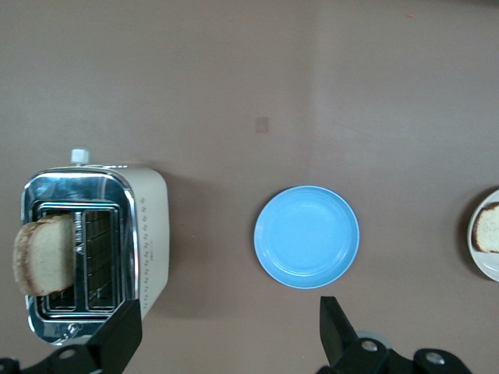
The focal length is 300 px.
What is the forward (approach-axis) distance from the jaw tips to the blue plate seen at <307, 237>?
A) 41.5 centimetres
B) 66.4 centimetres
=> A
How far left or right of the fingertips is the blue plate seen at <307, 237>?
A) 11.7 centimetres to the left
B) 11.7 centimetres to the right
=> B
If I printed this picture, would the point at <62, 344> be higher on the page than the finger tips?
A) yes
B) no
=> B
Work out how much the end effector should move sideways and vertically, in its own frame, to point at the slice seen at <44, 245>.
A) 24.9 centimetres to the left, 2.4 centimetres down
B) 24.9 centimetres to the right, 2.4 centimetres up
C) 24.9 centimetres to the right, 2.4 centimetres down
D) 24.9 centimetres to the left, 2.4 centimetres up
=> A
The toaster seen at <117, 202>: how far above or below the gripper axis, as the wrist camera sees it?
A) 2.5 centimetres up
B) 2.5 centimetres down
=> A
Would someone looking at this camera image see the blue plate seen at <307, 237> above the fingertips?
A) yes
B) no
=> A
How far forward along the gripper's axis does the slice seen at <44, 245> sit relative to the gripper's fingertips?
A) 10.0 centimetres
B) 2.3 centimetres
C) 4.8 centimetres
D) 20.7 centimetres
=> D
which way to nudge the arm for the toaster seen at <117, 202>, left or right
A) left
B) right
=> A
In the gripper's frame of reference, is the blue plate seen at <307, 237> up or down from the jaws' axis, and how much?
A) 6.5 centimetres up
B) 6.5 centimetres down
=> B
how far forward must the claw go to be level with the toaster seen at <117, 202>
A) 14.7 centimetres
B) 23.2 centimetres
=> B
